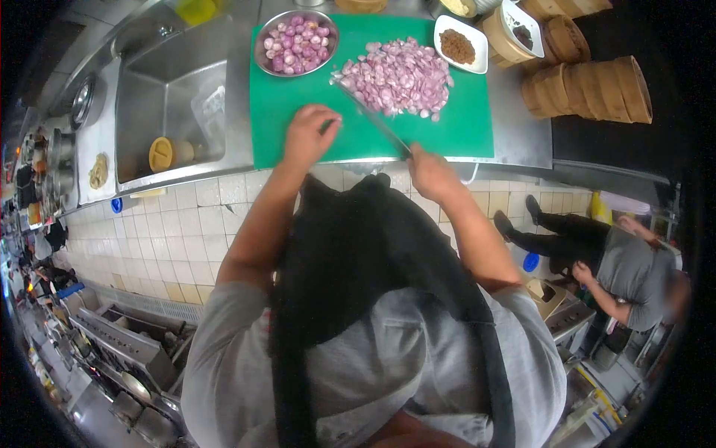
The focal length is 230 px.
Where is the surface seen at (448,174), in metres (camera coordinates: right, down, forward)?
(0.182, -0.082, 0.374)

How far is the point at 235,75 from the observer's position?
0.44 meters

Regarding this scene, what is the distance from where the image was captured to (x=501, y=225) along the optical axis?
1463 millimetres

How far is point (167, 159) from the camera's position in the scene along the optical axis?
24.87 inches

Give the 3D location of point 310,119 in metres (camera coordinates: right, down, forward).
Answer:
(-0.067, -0.186, 0.388)

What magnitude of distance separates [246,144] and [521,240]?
6.642ft

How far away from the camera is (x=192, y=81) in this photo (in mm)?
669

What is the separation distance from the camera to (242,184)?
1.32 m

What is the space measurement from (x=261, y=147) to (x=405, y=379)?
1.616 feet

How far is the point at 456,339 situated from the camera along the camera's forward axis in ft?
0.53

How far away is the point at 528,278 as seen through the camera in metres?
1.31

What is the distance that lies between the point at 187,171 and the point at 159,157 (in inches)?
12.13

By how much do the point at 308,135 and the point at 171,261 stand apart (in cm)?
180.4

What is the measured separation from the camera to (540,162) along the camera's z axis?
521 mm

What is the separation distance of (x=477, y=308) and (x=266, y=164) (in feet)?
1.56

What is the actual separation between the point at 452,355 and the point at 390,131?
1.306 ft

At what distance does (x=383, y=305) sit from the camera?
0.634 feet

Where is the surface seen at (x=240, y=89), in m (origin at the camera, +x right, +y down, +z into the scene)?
(-0.265, -0.326, 0.455)
